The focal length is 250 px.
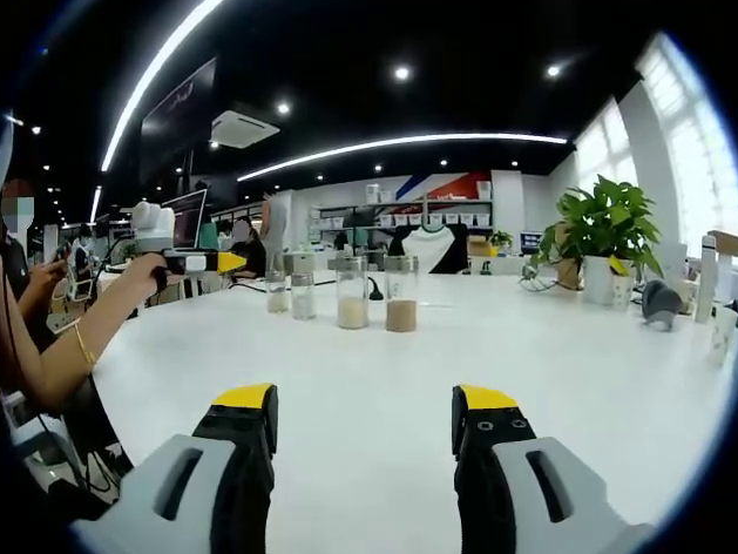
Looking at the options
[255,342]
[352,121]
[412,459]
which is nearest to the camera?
[412,459]

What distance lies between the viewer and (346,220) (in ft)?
13.643

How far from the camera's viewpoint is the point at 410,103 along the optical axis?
2.827 m

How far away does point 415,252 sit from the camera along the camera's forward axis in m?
1.314

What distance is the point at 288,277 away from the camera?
3.525 ft

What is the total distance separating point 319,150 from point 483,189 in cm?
335.1

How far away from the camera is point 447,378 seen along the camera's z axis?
24.8 centimetres

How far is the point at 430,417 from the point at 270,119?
3528mm

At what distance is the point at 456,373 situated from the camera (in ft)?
0.836

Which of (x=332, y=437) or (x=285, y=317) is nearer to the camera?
(x=332, y=437)

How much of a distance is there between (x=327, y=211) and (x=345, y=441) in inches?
230.58

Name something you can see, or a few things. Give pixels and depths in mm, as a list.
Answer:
- brown-filled bottle [403,294]: 392 mm

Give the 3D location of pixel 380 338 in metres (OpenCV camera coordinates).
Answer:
(0.018, 0.095, 0.375)

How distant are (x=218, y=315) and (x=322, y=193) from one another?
5716mm

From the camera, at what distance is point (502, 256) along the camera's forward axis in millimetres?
2661

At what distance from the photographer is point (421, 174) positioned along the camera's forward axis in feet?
17.189

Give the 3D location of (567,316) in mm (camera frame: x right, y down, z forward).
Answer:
(429, 85, 404)

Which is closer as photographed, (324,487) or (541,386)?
(324,487)
